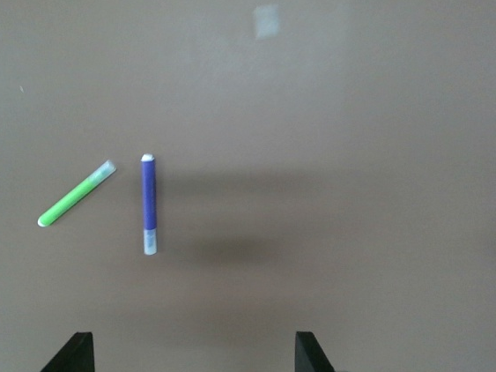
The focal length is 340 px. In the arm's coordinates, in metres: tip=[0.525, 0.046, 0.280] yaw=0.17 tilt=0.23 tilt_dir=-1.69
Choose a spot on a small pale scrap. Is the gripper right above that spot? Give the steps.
Small pale scrap: at (268, 26)
Spot straight below the gripper: (223, 189)
Gap right in the image ≈ 0.052 m
Gap up in the image ≈ 0.189 m
Image right, in the arm's axes = (cos(yaw), sin(yaw)) = (cos(0.17), sin(0.17)) = (0.986, 0.169)
Image up, in the arm's axes = (-sin(yaw), cos(yaw)) = (-0.169, 0.986)
Move = gap right × image right + gap up × image up = 0.052 × (0.986, 0.169) + 0.189 × (-0.169, 0.986) = (0.019, 0.195) m
Target = tip + move = (0.525, 0.046) + (0.019, 0.195) = (0.544, 0.241) m
Length of the move = √(0.019² + 0.195²) = 0.196 m
Lined up (within 0.02 m)? 0.196 ≥ 0.02, so no
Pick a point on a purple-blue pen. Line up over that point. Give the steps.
Purple-blue pen: at (148, 161)
Spot straight below the gripper: (223, 189)
Gap right in the image ≈ -0.093 m
Gap up in the image ≈ 0.037 m
Image right, in the arm's axes = (cos(yaw), sin(yaw)) = (cos(0.17), sin(0.17)) = (0.986, 0.169)
Image up, in the arm's axes = (-sin(yaw), cos(yaw)) = (-0.169, 0.986)
Move = gap right × image right + gap up × image up = -0.093 × (0.986, 0.169) + 0.037 × (-0.169, 0.986) = (-0.098, 0.021) m
Target = tip + move = (0.525, 0.046) + (-0.098, 0.021) = (0.427, 0.067) m
Length of the move = √((-0.098)² + 0.021²) = 0.100 m
Lined up before moving (within 0.02 m)? 0.100 ≥ 0.02, so no
